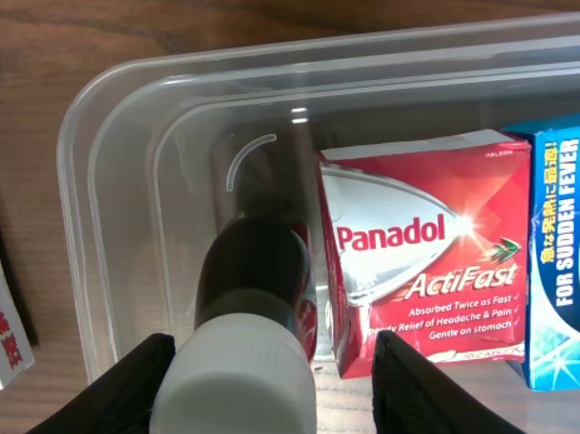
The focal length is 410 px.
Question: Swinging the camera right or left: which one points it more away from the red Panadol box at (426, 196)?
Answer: Left

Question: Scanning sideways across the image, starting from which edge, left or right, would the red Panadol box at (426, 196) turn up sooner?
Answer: Right

